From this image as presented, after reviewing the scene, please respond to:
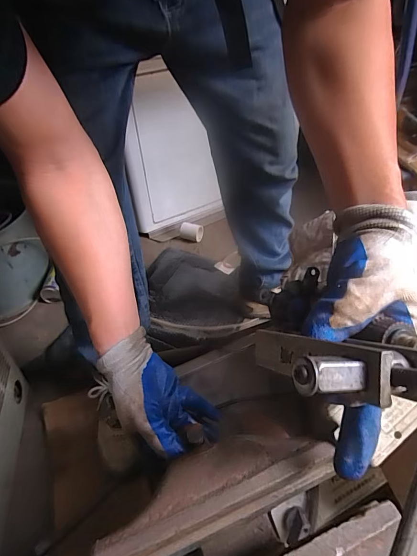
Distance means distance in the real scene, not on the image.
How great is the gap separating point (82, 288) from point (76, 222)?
2.72 inches

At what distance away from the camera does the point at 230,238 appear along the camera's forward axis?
1.226m

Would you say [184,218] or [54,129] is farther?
[184,218]

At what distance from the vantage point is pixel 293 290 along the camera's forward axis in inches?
11.93

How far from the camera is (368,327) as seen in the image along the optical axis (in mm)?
213

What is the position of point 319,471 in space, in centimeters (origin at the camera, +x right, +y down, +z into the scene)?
(8.7, 15.2, 28.1)

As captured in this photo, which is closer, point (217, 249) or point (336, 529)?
point (336, 529)

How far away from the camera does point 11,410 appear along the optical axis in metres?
0.726

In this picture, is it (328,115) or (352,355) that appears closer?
(352,355)

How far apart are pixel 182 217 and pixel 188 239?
0.317 feet

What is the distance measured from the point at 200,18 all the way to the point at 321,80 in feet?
0.833

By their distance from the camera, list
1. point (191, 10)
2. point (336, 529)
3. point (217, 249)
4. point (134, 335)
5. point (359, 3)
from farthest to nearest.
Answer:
point (217, 249)
point (191, 10)
point (134, 335)
point (359, 3)
point (336, 529)

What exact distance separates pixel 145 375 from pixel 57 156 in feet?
0.793

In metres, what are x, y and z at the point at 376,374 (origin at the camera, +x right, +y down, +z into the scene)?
(0.075, 0.043, 0.160)

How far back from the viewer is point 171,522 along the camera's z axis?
0.244 meters

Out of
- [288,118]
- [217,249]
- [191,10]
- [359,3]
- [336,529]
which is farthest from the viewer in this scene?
[217,249]

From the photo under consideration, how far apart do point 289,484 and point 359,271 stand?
0.572ft

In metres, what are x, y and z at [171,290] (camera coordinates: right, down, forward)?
(-0.111, 0.038, 1.073)

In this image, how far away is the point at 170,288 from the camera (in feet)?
3.529

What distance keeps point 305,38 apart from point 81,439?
30.98 inches

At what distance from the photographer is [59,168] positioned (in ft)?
1.180

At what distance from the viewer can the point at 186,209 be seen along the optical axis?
125.0 centimetres

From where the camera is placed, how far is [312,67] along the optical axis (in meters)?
0.307
